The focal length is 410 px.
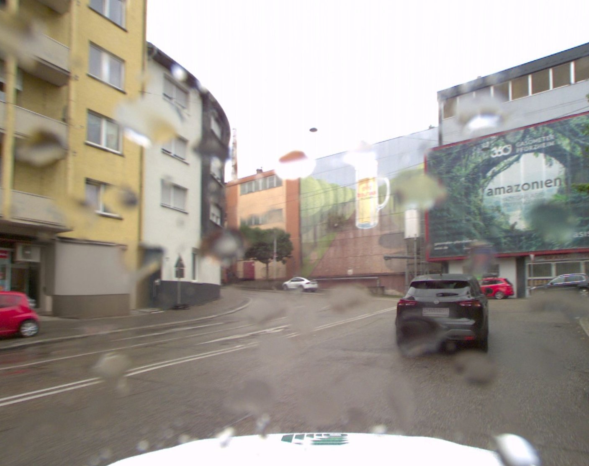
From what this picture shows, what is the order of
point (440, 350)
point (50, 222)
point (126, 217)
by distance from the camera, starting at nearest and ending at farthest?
point (440, 350), point (50, 222), point (126, 217)

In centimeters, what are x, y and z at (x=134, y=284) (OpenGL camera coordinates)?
(-768, -247, -1964)

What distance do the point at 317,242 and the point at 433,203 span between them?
2108 centimetres

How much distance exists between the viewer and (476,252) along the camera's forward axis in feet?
97.9

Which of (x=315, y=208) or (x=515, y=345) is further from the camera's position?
(x=315, y=208)

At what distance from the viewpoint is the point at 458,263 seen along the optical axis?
35046 millimetres

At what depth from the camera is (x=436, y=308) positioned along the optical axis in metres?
7.55

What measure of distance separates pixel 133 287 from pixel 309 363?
14775 millimetres

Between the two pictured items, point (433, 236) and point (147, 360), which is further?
point (433, 236)

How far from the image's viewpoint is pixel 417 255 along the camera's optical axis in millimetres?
42824

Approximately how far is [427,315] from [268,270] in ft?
152

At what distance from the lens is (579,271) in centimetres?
2730

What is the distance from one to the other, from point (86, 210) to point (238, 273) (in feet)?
153

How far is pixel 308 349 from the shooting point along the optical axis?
8.62 metres

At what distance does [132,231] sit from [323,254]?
120ft

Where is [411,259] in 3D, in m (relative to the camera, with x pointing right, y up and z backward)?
(13.38, -3.02, -45.89)

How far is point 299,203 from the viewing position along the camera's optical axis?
2263 inches

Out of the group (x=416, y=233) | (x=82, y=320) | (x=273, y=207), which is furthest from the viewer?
(x=273, y=207)

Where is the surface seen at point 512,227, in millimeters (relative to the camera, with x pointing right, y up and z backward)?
(17217, 413, -31593)

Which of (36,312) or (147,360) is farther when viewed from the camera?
(36,312)

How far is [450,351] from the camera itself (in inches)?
297

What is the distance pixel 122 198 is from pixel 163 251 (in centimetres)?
347

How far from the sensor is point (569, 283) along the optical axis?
2739 cm
